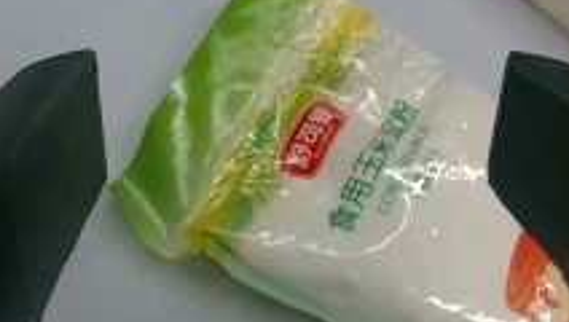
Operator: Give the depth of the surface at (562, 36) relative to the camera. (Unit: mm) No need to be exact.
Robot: 337 millimeters
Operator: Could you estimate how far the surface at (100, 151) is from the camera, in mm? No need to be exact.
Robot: 102 millimeters
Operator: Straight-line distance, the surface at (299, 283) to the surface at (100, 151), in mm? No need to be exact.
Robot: 121 millimeters
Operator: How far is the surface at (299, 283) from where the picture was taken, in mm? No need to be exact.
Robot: 208 millimeters
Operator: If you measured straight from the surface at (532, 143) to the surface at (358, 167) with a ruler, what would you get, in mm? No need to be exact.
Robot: 131 millimeters
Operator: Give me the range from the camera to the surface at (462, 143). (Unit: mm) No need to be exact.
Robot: 235 millimeters
